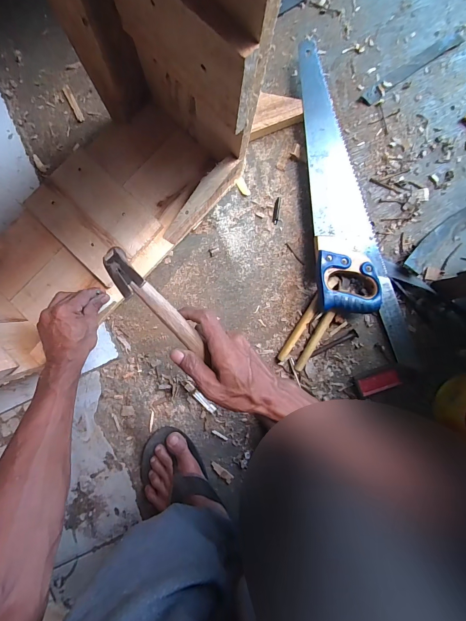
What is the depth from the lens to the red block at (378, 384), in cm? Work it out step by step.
Edges: (357, 390), (399, 375)
True span across the view ≈ 8.1 cm
Apparent span = √((399 − 357)² + (390 − 375)²) = 45 px
Focal length ≈ 300 px
Distance = focal length × true span ÷ apparent span = 300 × 8.1 ÷ 45 = 54.0 cm
